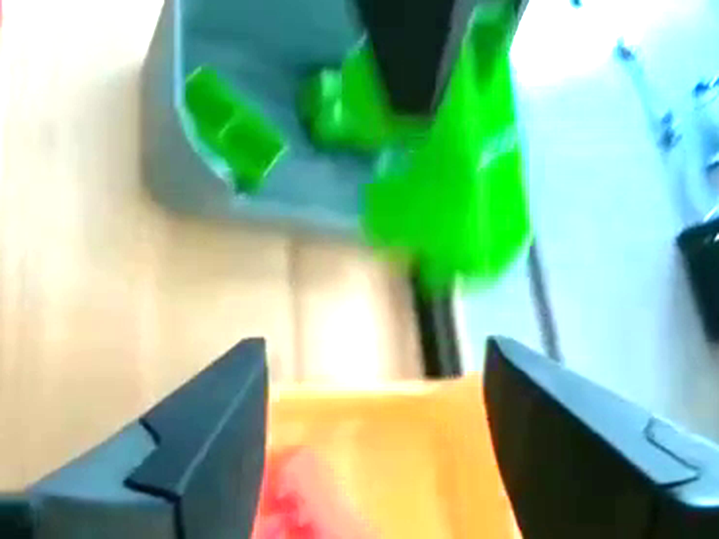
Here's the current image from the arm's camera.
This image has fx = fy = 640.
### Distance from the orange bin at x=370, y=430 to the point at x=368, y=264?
4.3 inches

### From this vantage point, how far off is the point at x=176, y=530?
2.3 inches

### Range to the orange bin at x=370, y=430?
14.4 inches

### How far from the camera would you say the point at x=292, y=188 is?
15.6 inches

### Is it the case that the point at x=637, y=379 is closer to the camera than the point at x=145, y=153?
No

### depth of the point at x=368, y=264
16.5 inches

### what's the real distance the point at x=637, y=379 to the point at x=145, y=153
85.5 inches

